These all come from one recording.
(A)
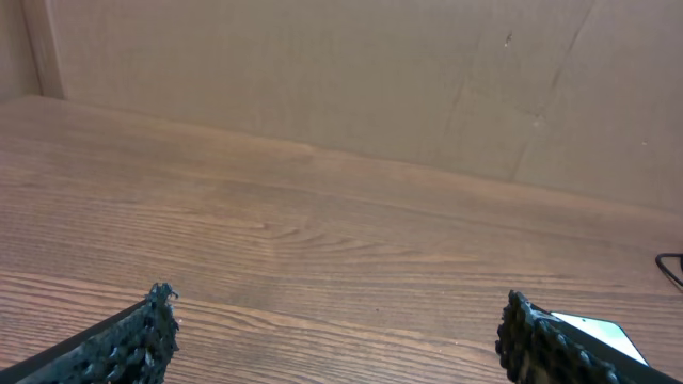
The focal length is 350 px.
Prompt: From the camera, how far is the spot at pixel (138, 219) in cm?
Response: 37.2 cm

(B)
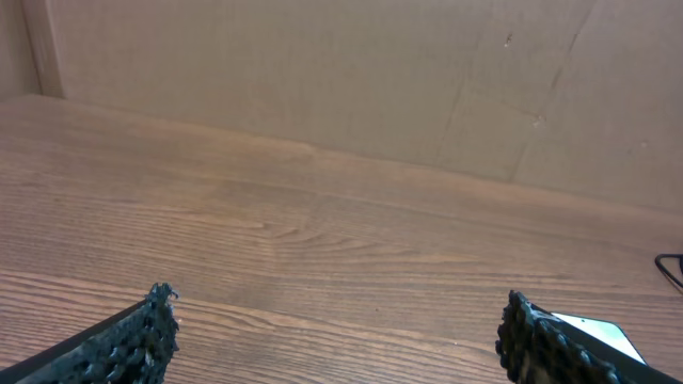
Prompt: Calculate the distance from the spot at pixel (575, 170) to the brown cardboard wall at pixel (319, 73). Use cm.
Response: 49.3 cm

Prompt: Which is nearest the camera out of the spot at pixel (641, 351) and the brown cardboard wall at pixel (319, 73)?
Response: the spot at pixel (641, 351)

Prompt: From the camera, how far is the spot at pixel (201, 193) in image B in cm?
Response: 43.5 cm

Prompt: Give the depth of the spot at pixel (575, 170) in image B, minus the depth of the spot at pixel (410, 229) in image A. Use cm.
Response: 18.1 cm

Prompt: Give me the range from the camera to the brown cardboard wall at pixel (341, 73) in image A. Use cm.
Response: 56.9 cm

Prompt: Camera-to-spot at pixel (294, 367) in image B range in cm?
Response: 25.8 cm

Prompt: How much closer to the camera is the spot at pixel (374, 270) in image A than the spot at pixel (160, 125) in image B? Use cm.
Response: 21.8 cm

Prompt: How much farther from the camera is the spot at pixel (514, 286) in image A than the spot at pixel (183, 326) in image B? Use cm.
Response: 11.1 cm

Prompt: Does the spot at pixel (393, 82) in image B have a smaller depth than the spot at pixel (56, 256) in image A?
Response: no

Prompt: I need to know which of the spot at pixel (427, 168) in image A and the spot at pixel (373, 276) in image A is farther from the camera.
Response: the spot at pixel (427, 168) in image A

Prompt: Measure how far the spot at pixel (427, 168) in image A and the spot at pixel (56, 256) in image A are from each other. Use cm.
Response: 52.7 cm

